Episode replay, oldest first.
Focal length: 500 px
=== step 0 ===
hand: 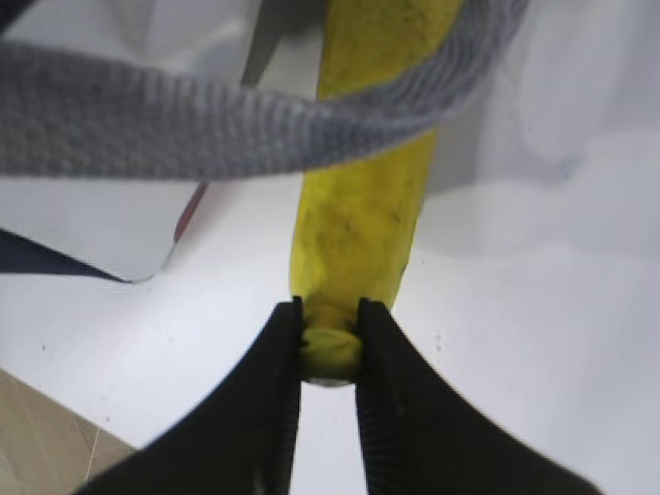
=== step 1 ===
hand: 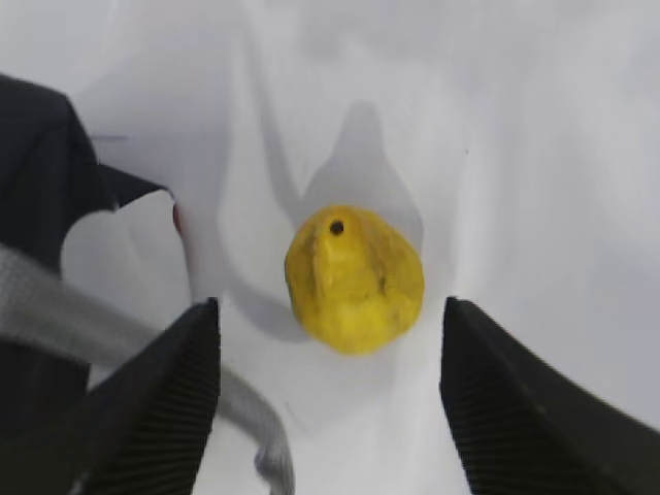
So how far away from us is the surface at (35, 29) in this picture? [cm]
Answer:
33.9 centimetres
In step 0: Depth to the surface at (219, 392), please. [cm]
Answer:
8.1 centimetres
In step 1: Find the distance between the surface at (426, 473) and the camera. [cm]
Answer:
27.0 centimetres
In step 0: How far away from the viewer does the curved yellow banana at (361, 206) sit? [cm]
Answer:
12.6 centimetres
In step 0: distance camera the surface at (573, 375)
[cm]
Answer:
16.6 centimetres
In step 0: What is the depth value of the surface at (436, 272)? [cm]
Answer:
17.6 centimetres
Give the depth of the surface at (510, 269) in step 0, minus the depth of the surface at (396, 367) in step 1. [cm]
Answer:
-11.1 centimetres
